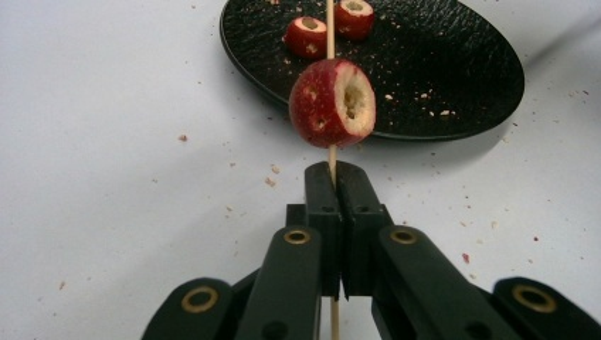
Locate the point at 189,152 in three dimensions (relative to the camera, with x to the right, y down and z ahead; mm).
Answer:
(-59, -9, 162)

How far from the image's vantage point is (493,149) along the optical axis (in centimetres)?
18.9

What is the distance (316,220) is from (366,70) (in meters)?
0.161

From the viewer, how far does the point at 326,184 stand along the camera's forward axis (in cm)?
8.9

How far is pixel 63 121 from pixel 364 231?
175 mm

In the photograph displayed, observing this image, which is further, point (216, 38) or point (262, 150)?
point (216, 38)

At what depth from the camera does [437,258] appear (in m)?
0.061

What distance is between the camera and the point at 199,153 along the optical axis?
162 millimetres

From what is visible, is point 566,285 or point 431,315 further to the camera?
point 566,285

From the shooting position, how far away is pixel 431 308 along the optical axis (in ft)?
0.161

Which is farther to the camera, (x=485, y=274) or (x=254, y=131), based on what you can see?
(x=254, y=131)

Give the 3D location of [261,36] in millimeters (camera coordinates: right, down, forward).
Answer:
(-27, -91, 208)

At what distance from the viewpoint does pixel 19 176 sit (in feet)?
0.467

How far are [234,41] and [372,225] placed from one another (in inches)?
6.22

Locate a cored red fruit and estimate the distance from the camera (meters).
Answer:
[332,104], 0.082 meters

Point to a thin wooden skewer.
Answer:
(330, 43)

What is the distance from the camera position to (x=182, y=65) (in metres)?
0.203

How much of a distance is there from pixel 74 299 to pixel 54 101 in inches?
4.64

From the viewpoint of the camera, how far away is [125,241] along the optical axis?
130mm
